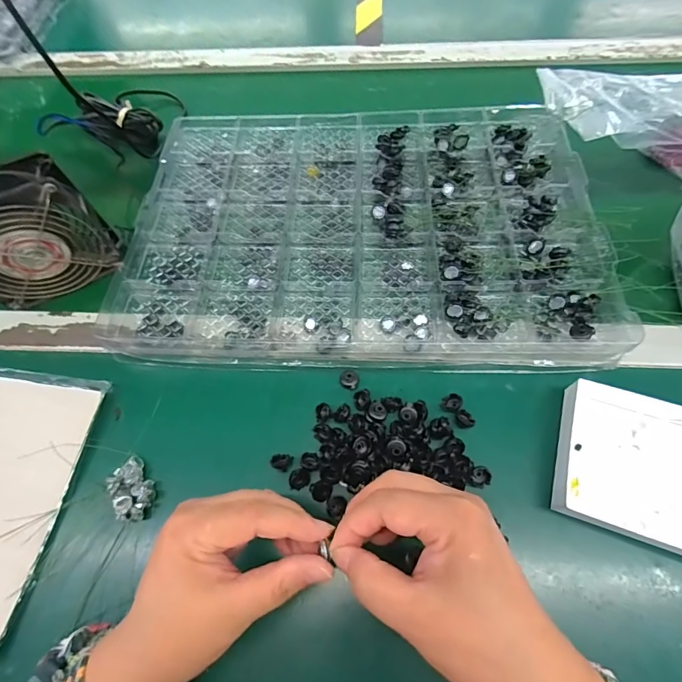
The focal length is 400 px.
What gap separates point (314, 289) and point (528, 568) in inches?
10.79

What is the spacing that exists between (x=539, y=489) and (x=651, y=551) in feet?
0.256

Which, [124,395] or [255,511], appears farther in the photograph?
[124,395]

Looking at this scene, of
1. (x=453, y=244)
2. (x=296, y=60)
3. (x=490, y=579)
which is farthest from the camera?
(x=296, y=60)

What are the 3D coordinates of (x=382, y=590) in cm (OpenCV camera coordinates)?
(1.9, 11.2, 18.2)

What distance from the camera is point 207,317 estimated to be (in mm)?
360

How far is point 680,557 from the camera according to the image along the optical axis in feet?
0.904

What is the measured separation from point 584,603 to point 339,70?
651 mm

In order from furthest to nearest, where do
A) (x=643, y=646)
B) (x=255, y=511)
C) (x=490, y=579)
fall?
(x=643, y=646) → (x=255, y=511) → (x=490, y=579)

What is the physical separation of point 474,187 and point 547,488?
0.976ft

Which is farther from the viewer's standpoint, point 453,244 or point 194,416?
point 453,244

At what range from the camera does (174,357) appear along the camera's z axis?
0.354 metres

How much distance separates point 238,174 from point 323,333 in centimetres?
22.9

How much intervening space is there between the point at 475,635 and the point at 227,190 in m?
0.434

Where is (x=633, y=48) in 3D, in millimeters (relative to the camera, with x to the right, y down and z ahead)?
(398, -398, 550)

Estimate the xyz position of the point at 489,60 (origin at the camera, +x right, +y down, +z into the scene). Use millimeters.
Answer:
(203, -384, 554)

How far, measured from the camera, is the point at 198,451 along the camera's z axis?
331 millimetres

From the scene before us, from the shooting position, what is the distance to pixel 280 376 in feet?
1.160

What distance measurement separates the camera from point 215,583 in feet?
0.641

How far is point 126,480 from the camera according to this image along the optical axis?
308 mm

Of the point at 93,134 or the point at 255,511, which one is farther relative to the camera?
the point at 93,134

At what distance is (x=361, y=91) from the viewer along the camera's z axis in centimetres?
55.4

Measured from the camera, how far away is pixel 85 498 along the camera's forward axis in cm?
32.3
